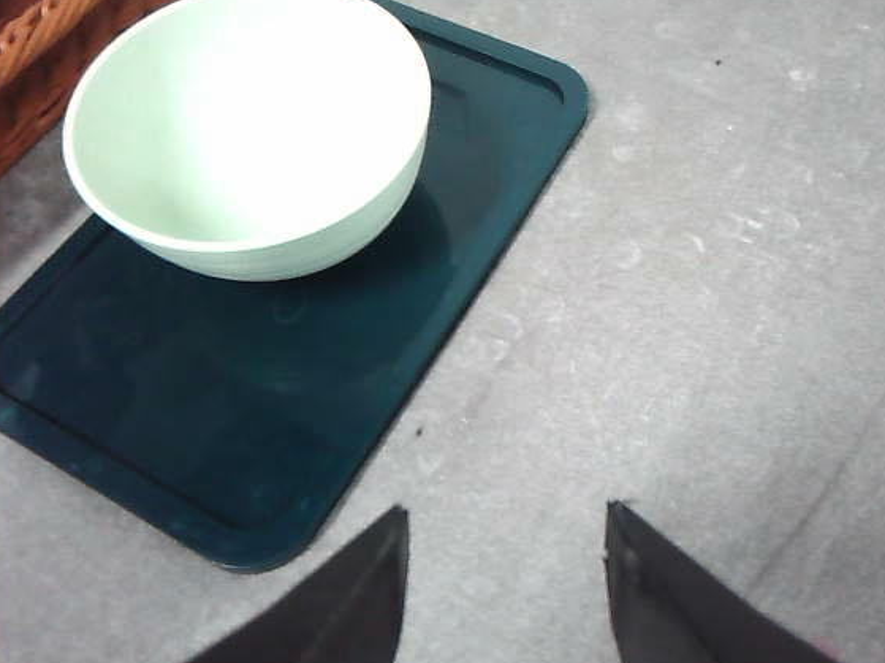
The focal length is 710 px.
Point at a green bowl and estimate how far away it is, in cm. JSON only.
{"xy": [244, 128], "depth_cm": 31.4}
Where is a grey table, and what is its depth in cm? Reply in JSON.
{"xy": [776, 295], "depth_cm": 29.9}
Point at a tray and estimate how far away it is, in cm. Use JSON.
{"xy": [174, 421], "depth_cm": 27.0}
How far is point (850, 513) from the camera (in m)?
0.258
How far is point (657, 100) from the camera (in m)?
0.348
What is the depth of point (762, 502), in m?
0.260
